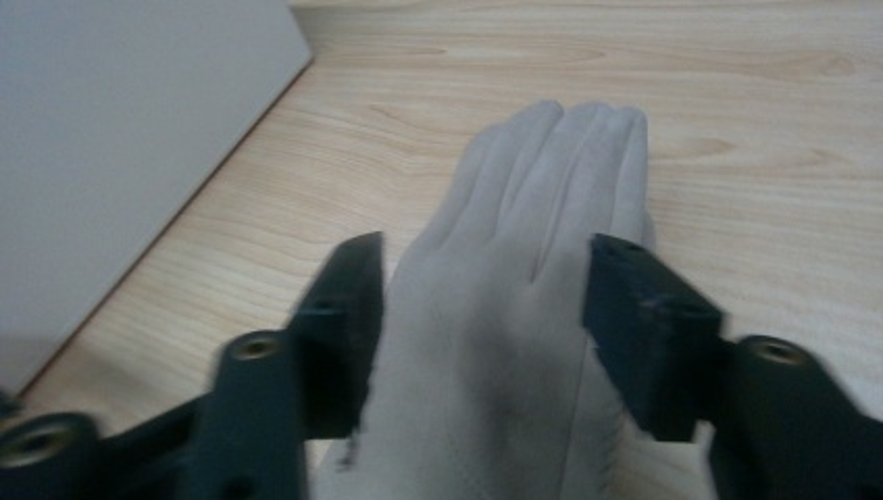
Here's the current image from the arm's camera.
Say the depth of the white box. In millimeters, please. 214 millimeters
